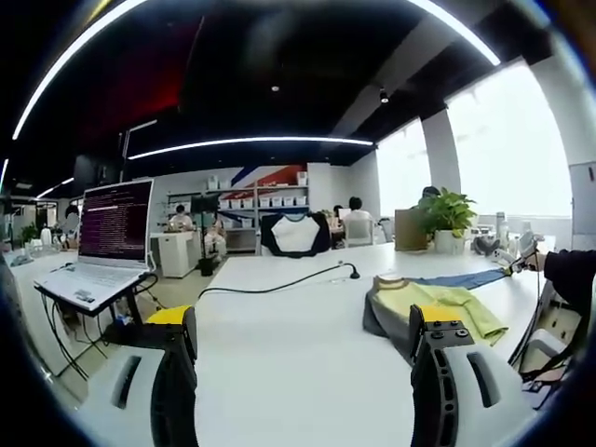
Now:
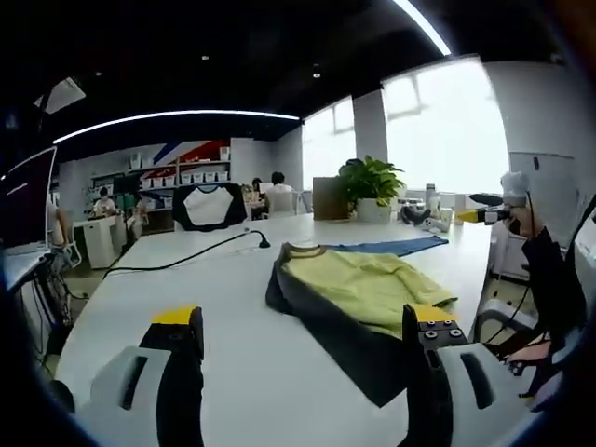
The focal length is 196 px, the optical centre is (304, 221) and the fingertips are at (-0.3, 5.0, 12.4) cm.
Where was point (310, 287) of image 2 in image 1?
[398, 315]
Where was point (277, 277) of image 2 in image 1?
[372, 307]
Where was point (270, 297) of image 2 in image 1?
[367, 323]
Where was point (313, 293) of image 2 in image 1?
[401, 321]
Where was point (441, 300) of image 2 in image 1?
[495, 329]
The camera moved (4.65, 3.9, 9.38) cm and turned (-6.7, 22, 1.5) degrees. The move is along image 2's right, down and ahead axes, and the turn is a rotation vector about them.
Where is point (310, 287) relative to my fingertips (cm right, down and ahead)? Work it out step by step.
Same point in image 1: (398, 315)
Lens distortion: too large to triangulate
Estimated depth: about 33.0 cm
Right of the camera: about 1.0 cm
Down from the camera: about 11.6 cm
Offset = (right, down, depth) - fingertips = (1.0, 11.6, 33.0) - (-0.3, 5.0, 12.4) = (1.3, 6.6, 20.6) cm
Would closing now pinch that exact spot? no
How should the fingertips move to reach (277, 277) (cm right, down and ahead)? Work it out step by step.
Same point in image 1: (372, 307)
Lens distortion: too large to triangulate
Estimated depth: about 36.4 cm
Right of the camera: about -5.1 cm
Down from the camera: about 10.9 cm
Offset = (right, down, depth) - fingertips = (-5.1, 10.9, 36.4) - (-0.3, 5.0, 12.4) = (-4.8, 5.9, 24.0) cm
Would closing now pinch that exact spot? no
